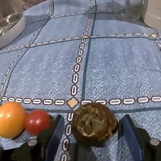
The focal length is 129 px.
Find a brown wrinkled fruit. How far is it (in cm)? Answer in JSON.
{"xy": [94, 124], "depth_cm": 10.5}
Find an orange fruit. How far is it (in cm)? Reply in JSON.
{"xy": [9, 119], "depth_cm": 10.9}
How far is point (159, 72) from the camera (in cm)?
14.9
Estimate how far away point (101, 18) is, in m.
0.266
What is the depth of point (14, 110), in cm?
11.5
